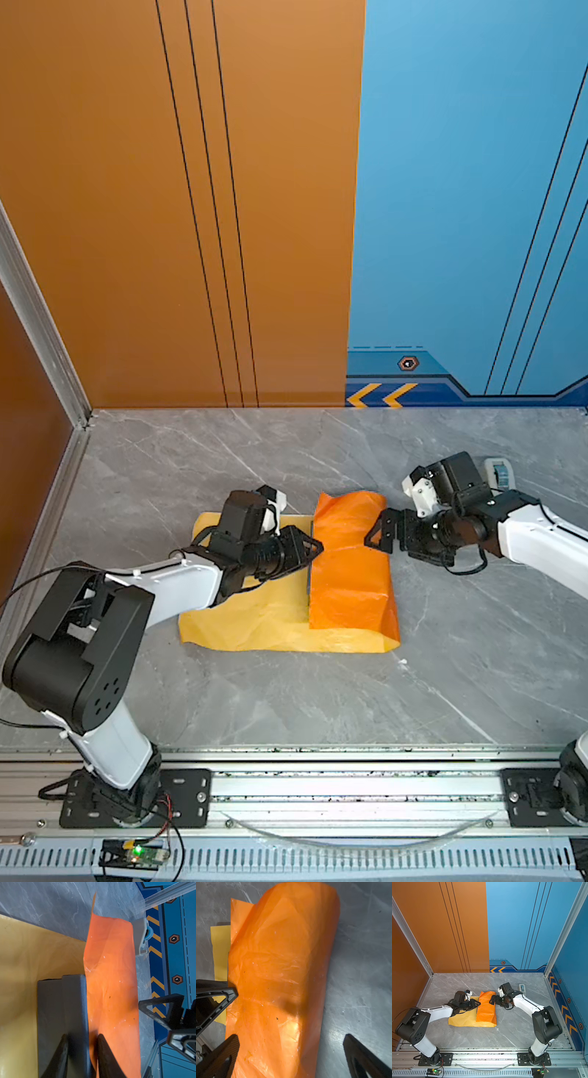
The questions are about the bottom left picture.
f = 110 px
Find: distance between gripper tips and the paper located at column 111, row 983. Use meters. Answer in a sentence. The distance separating the paper located at column 111, row 983 from the fingertips is 0.06 m.
